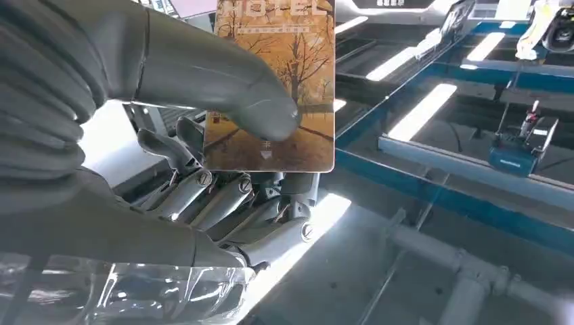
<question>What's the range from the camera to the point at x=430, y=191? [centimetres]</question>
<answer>224.3 centimetres.</answer>
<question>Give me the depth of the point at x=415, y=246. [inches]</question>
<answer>83.3 inches.</answer>
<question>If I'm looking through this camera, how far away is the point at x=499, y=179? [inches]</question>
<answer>86.7 inches.</answer>
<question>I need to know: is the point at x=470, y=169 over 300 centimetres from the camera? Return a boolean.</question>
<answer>False</answer>
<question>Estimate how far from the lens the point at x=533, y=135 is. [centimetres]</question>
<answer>188.5 centimetres.</answer>
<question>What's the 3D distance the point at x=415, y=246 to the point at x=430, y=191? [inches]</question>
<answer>17.6 inches.</answer>
